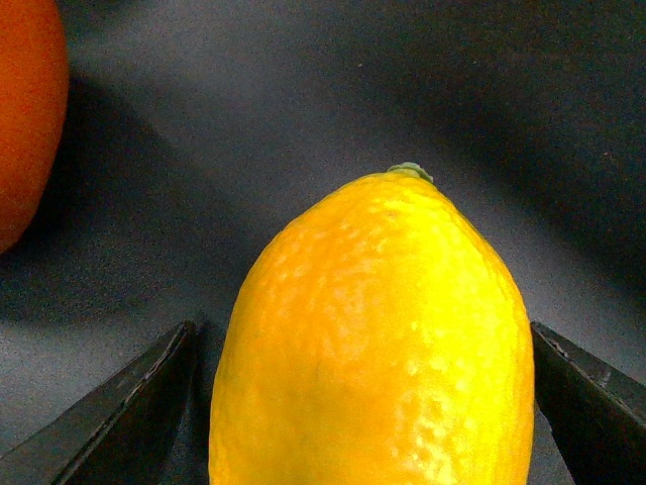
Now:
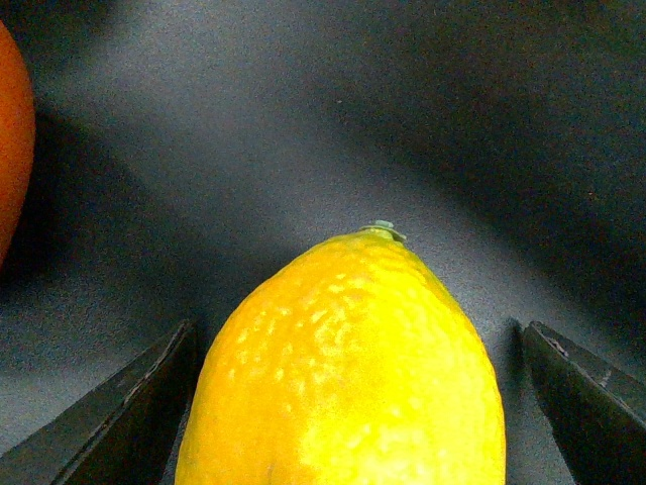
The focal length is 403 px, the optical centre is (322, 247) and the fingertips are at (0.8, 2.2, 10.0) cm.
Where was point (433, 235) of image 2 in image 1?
[457, 198]
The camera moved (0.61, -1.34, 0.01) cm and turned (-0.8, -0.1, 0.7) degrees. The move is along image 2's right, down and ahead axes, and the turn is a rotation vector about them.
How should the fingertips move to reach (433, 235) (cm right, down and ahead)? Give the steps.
Same point in image 1: (457, 198)
Lens distortion: small
With the camera's turn undone = (457, 198) rotated by (0.8, 0.1, -0.7) degrees = (457, 191)
Parallax in y = 191 - 235 = -44 px
Pixels from centre = 191 - 247 = -56 px
Depth = (focal length × move down - pixels from centre × move ahead) / parallax = (403 × (-1.34) - (-56) × 0.01) / (-44) = (-540.02 - (-0.56)) / (-44) = -539.46 / (-44) = 12.3 cm
Right of the camera = (x - centre x) × depth / focal length = (433 - 322) × 12.3 / 403 = 3.4 cm
Down from the camera = (y - centre y) × depth / focal length = (235 - 247) × 12.3 / 403 = -0.4 cm
Offset = (right, down, depth) - fingertips = (3.4, -0.4, 12.3) - (0.8, 2.2, 10.0) = (2.6, -2.6, 2.3) cm
Between the fingers? no
